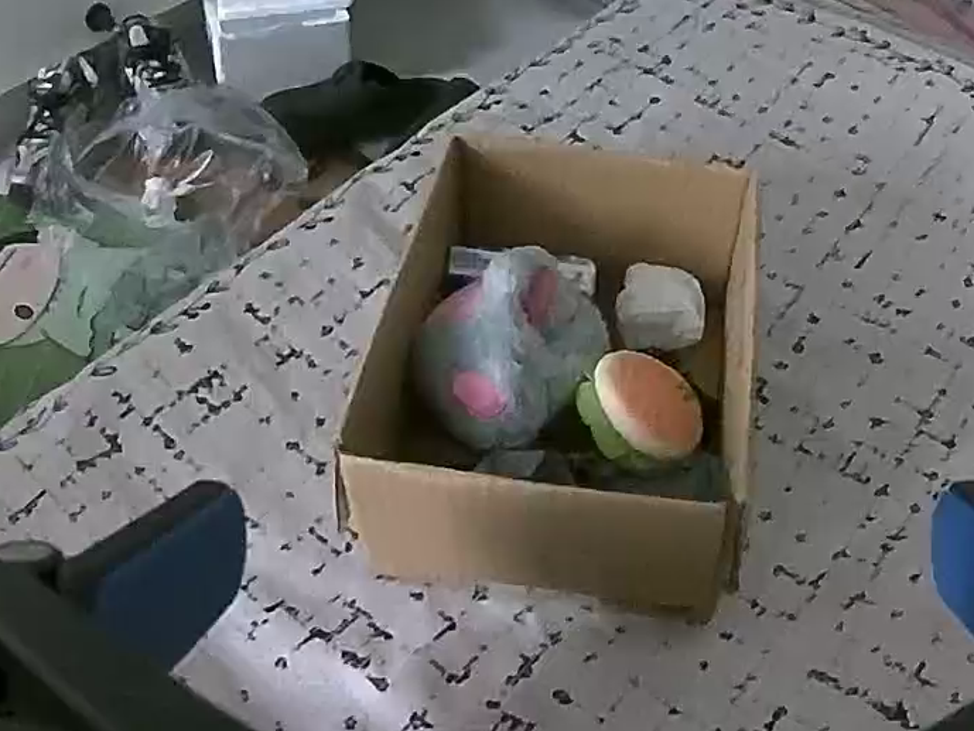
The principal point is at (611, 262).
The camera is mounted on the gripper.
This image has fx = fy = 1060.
Estimate where the round orange-and-green soft toy is relative to the camera in 3D, returning x, y, z in centimetres with axes x forward, y right, z up.
(42.9, 2.3, -7.5)
